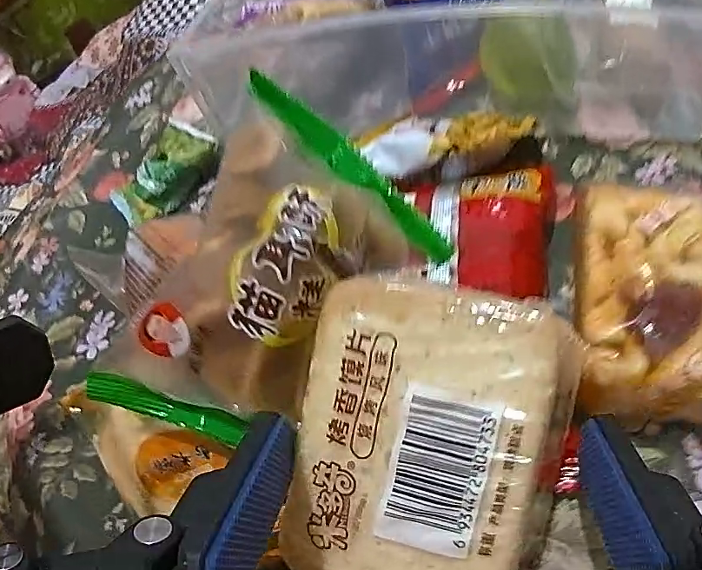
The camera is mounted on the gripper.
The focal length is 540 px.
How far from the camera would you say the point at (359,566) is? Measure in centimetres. 9.8 centimetres
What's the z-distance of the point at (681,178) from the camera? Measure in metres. 0.186 metres
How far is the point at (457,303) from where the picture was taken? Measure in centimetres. 10.8 centimetres
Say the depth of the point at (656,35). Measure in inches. 6.5 inches
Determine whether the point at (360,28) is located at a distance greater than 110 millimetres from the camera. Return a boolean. True
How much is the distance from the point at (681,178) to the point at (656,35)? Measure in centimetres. 6.0 centimetres
